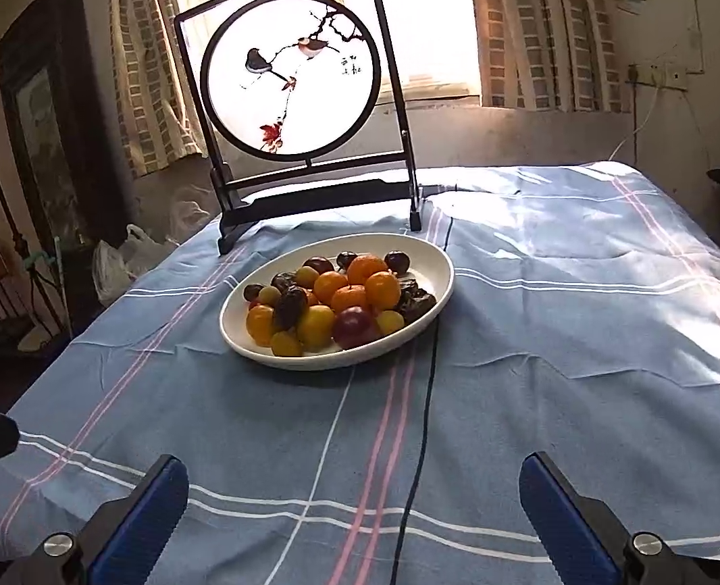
From the viewpoint of this photo, the point at (103, 445) is 33.2 centimeters away.
Between the worktop at (588, 353) and the point at (666, 184), the distance is 119.2 centimeters.
Of the worktop at (588, 353) and the point at (308, 84), the more remote from the camera is the point at (308, 84).
The camera sees the point at (554, 448) at a depth of 23.9 centimeters.
The point at (196, 321) sits 48.6 centimeters from the camera.
The camera sees the point at (456, 362) at a depth of 34.8 centimeters.
